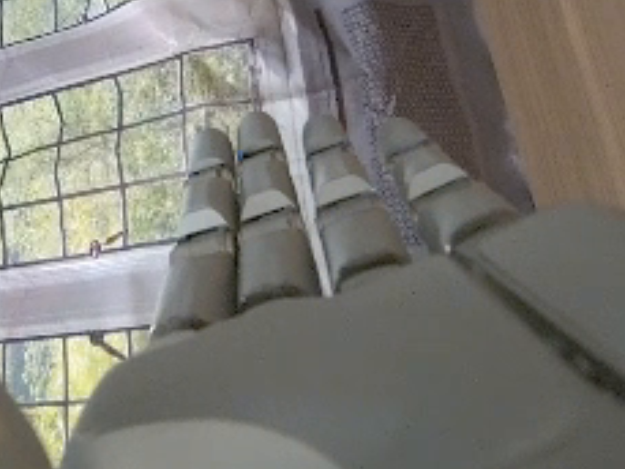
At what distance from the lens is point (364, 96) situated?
54.1cm

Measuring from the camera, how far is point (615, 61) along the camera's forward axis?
1.244 feet

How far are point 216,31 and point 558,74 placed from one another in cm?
27.2

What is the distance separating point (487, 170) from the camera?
0.581m

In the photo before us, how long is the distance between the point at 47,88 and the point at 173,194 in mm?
180

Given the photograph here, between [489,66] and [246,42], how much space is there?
0.731ft

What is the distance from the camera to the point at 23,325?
0.549 meters

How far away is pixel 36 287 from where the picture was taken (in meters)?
0.551

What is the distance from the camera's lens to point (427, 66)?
22.58 inches

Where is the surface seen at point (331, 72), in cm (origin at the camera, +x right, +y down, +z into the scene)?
(1.3, -13.3, 54.3)

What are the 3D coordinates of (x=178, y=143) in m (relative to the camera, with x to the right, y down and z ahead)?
(-0.122, -0.076, 0.531)

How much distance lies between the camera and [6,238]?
561 mm

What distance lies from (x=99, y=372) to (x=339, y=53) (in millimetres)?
339

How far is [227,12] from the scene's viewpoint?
0.540 metres

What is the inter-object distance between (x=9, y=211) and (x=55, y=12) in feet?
0.648

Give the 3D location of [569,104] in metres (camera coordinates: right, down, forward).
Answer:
(0.167, -0.084, 0.457)

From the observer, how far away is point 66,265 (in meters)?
0.547
